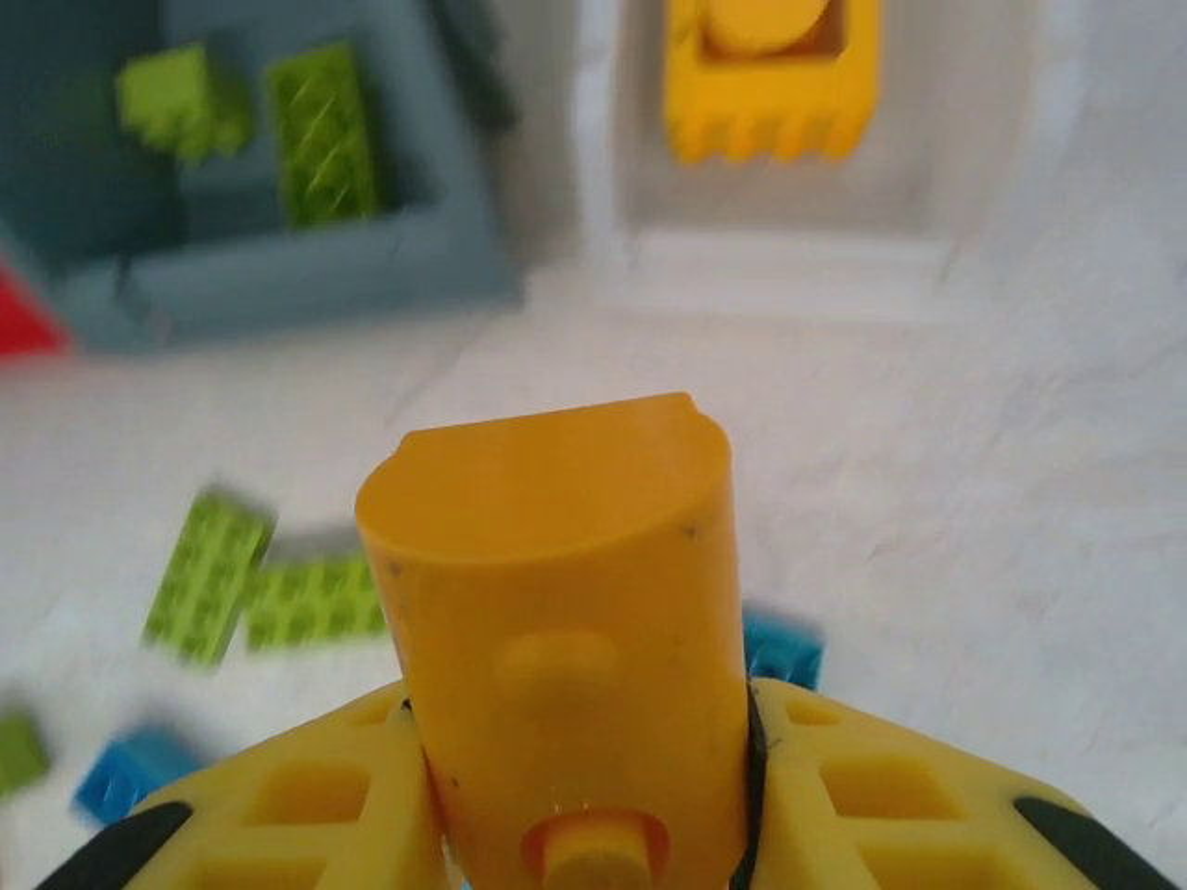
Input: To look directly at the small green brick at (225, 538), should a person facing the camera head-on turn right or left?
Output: right
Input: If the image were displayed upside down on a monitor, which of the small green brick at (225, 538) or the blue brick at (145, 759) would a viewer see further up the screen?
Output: the blue brick
